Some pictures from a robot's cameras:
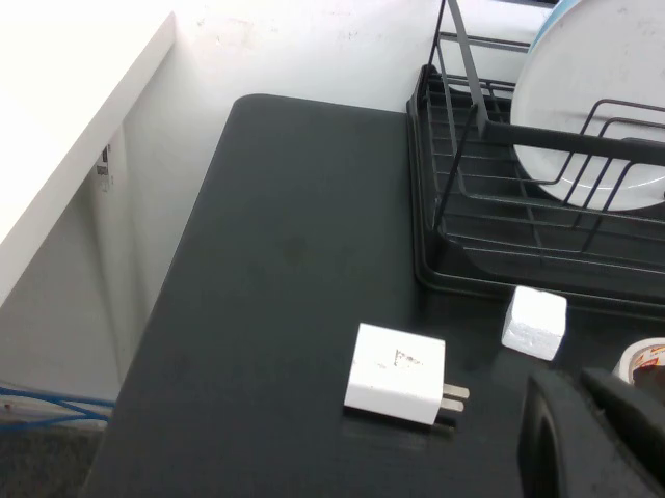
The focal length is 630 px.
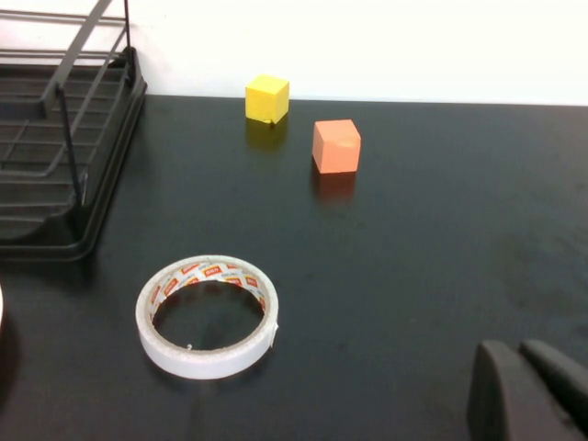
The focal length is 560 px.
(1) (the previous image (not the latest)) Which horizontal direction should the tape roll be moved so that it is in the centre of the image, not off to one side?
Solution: left
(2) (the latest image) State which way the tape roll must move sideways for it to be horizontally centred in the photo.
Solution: right
